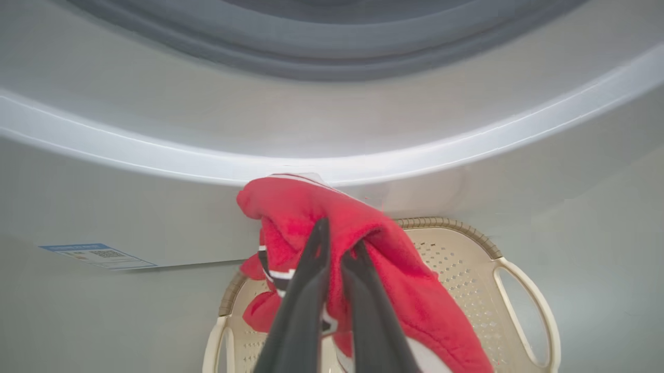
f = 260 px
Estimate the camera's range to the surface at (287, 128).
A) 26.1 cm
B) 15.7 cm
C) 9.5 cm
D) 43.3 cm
B

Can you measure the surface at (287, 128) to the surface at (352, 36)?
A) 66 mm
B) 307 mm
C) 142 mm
A

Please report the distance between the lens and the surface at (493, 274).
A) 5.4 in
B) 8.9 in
B

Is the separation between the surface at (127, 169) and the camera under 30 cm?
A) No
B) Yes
B

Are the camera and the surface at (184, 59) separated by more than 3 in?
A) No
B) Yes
B

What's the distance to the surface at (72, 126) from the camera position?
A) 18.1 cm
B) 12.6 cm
B

